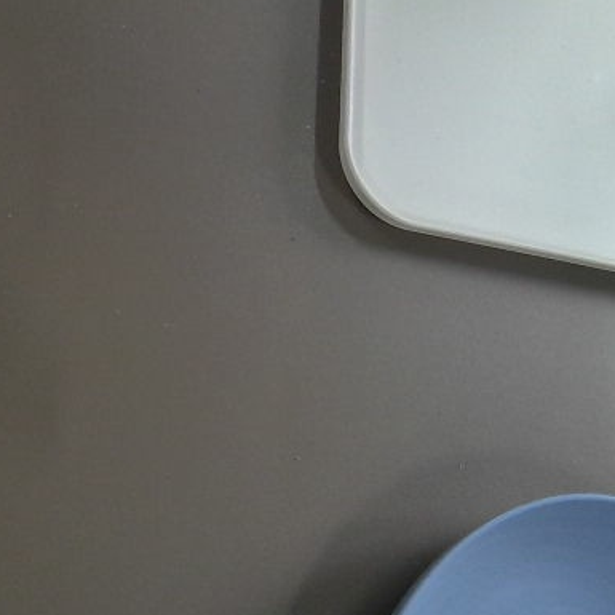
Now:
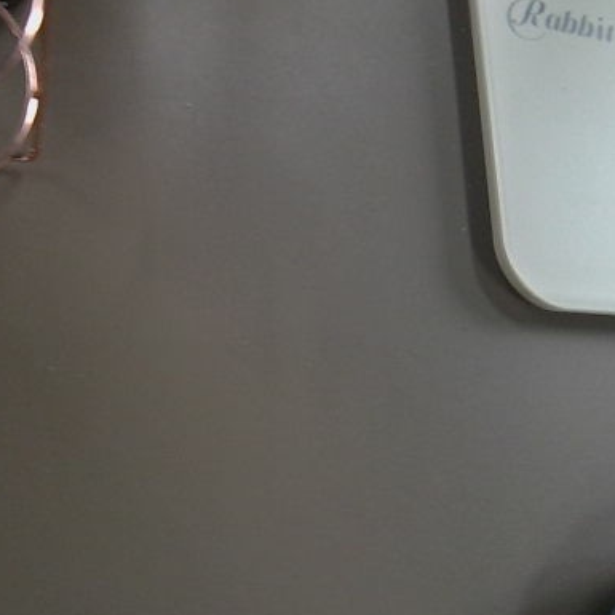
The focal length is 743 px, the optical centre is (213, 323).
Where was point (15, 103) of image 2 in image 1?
out of view
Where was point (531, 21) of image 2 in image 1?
out of view
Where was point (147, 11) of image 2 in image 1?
out of view
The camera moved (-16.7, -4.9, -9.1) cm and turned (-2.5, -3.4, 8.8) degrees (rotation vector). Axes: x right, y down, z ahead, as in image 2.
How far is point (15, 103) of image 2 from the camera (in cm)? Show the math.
Match in image 1: out of view, so can't triangulate
Depth ≈ 33.8 cm
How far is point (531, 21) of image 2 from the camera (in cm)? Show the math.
Match in image 1: out of view, so can't triangulate
Depth ≈ 42.1 cm
